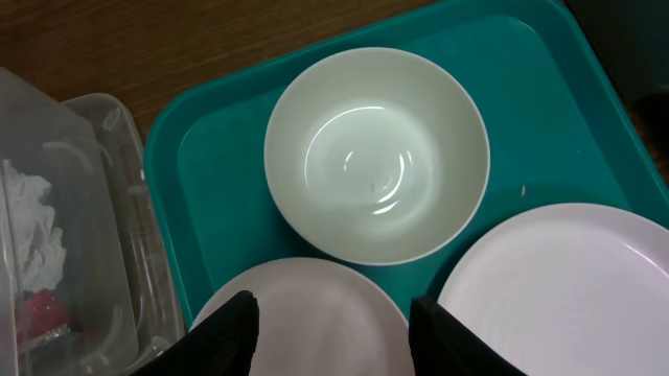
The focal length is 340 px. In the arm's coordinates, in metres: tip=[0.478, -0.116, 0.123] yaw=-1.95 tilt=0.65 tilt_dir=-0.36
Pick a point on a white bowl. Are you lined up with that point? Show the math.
White bowl: at (377, 149)
Where the gripper would land if it went straight down: (336, 284)
Error right in the image ≈ 0.025 m
Error up in the image ≈ 0.082 m
Image right, in the arm's axes = (cos(yaw), sin(yaw)) = (cos(-1.95), sin(-1.95)) = (-0.370, -0.929)
Image up, in the arm's axes = (-sin(yaw), cos(yaw)) = (0.929, -0.370)
Move = error right · image right + error up · image up = 0.025 · (-0.370, -0.929) + 0.082 · (0.929, -0.370) = (0.067, -0.054) m
New position = tip + move = (0.478, -0.116) + (0.067, -0.054) = (0.545, -0.170) m
Length of the move = √(0.067² + (-0.054)²) = 0.086 m
Lined up (within 0.02 m)? 0.086 ≥ 0.02, so no
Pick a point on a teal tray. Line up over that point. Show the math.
Teal tray: at (509, 46)
Where the gripper would land if it went straight down: (336, 284)
Error right in the image ≈ 0.121 m
Error up in the image ≈ 0.163 m
Image right, in the arm's axes = (cos(yaw), sin(yaw)) = (cos(-1.95), sin(-1.95)) = (-0.370, -0.929)
Image up, in the arm's axes = (-sin(yaw), cos(yaw)) = (0.929, -0.370)
Move = error right · image right + error up · image up = 0.121 · (-0.370, -0.929) + 0.163 · (0.929, -0.370) = (0.107, -0.173) m
New position = tip + move = (0.478, -0.116) + (0.107, -0.173) = (0.585, -0.289) m
Length of the move = √(0.107² + (-0.173)²) = 0.203 m
Lined up already (within 0.02 m)? 0.203 ≥ 0.02, so no
